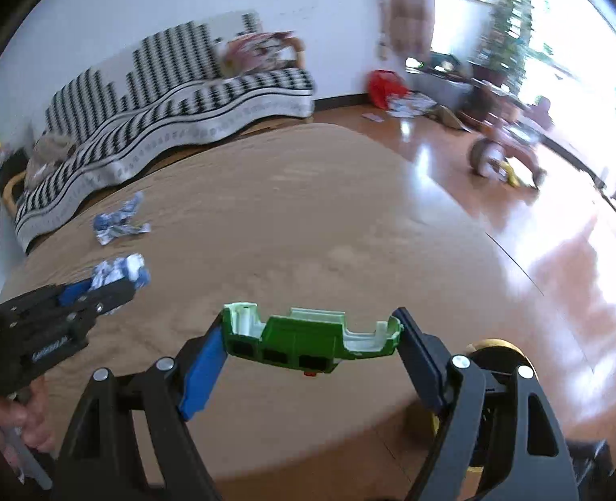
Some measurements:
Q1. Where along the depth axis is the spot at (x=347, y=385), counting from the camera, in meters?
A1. 0.171

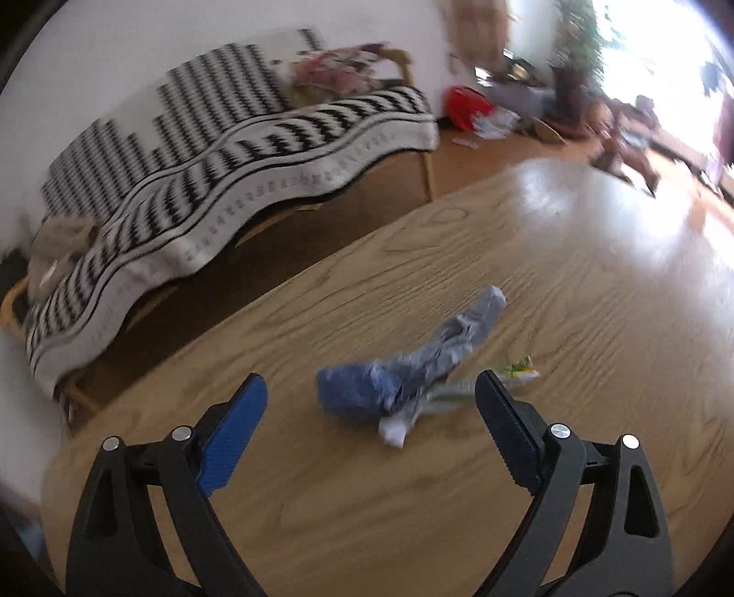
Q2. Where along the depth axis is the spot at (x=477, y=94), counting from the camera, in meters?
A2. 1.604

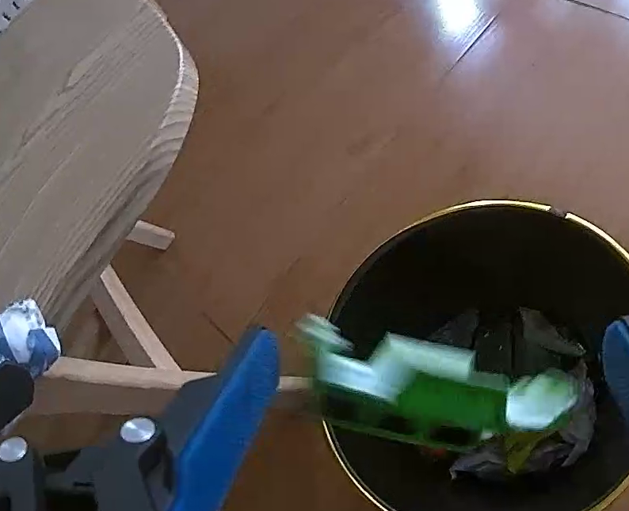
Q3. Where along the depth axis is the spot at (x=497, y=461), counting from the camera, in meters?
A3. 0.416

